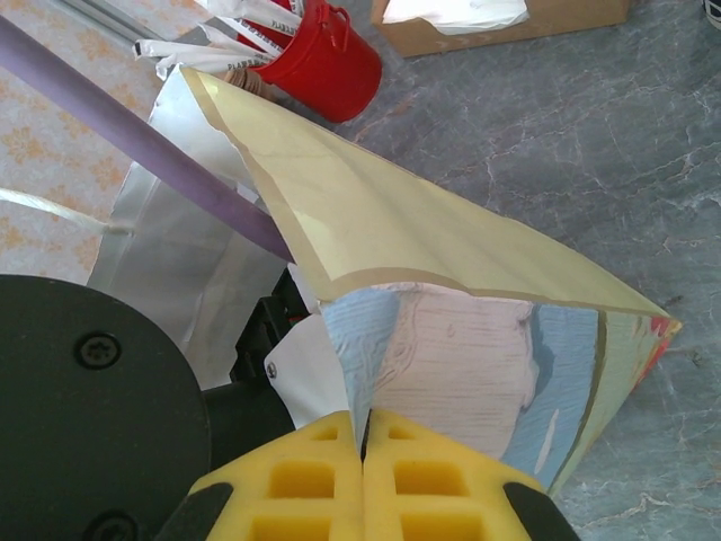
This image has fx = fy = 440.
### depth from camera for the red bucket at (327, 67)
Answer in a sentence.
Seen from the camera, the red bucket at (327, 67) lies at a depth of 16.3 inches.

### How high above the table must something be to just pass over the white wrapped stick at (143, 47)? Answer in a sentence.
The top of the white wrapped stick at (143, 47) is 8.1 inches above the table.

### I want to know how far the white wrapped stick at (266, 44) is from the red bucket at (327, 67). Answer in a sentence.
The actual distance between the white wrapped stick at (266, 44) and the red bucket at (327, 67) is close to 2.3 inches.

